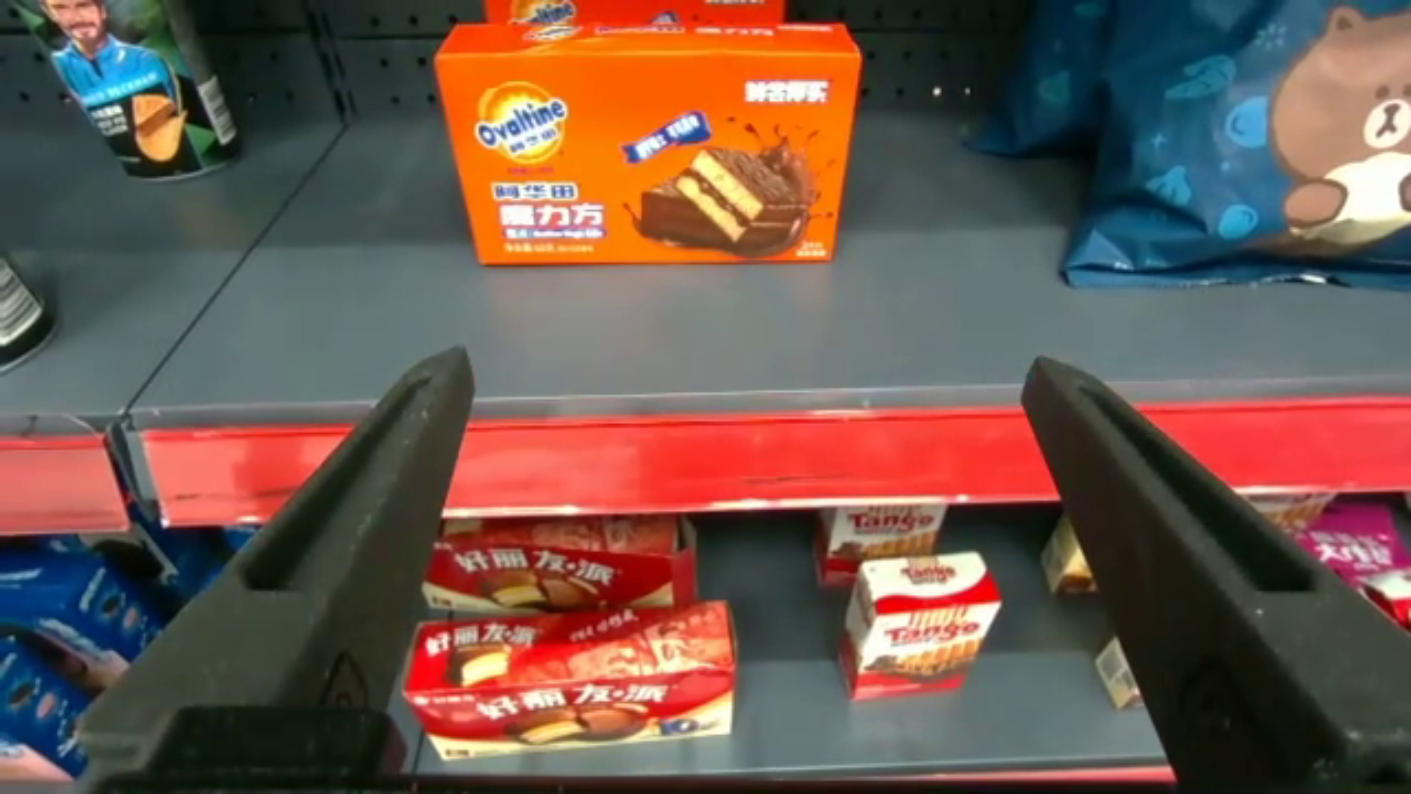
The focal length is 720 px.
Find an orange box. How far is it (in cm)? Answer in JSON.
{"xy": [649, 140], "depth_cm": 34.5}
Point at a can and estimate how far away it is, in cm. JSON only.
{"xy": [135, 69], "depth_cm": 40.2}
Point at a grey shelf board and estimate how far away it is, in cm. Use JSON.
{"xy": [913, 323], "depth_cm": 34.6}
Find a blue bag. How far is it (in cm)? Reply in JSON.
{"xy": [1251, 184], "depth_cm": 32.7}
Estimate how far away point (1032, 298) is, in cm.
36.0
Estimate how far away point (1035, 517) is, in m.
0.774
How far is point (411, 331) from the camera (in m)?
0.338
